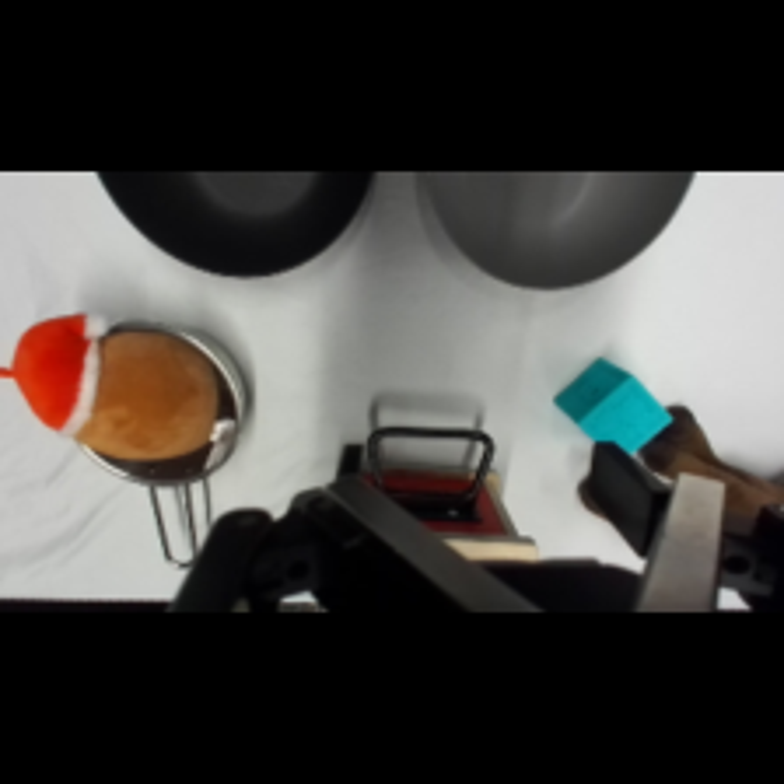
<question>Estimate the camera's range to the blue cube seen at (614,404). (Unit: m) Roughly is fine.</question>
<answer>Somewhere near 0.33 m.</answer>
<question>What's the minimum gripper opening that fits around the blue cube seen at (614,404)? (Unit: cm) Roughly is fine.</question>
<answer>Roughly 5 cm.</answer>
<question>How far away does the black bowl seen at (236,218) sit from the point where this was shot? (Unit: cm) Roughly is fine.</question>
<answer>Looks like 32 cm.</answer>
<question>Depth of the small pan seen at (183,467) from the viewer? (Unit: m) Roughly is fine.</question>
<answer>Approximately 0.35 m.</answer>
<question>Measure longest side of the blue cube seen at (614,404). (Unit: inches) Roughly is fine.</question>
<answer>My estimate is 3 in.</answer>
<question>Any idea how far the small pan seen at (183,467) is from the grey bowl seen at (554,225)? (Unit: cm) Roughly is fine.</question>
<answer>About 36 cm.</answer>
